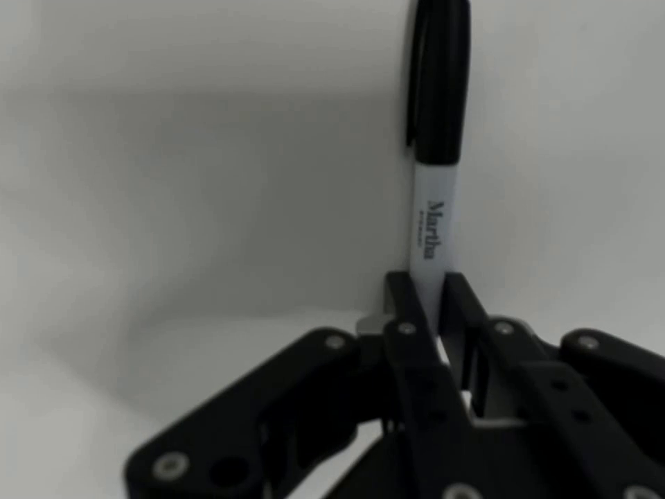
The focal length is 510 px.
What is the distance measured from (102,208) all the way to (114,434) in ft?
0.279

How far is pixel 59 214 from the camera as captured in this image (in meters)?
0.154

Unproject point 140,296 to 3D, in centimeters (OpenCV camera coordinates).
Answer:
(-6.3, 1.6, 16.6)

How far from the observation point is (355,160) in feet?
0.511

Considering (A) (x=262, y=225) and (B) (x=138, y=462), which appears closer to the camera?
(B) (x=138, y=462)

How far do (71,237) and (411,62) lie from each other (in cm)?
11.5

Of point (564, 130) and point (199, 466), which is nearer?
point (199, 466)

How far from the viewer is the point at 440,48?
0.137 m

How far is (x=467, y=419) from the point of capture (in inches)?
3.50

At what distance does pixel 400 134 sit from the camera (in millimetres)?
154

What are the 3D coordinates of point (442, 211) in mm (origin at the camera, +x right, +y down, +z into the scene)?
(33, -11, 154)

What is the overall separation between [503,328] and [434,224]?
0.134ft

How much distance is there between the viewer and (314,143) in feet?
0.501

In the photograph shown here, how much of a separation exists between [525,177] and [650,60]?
0.158 ft

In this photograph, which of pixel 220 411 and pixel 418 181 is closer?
pixel 220 411

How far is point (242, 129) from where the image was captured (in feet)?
0.491

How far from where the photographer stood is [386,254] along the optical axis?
16.8 centimetres

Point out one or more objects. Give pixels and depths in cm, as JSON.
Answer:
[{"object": "black cap", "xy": [442, 83], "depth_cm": 14.0}, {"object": "marker", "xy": [436, 166], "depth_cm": 14.8}]
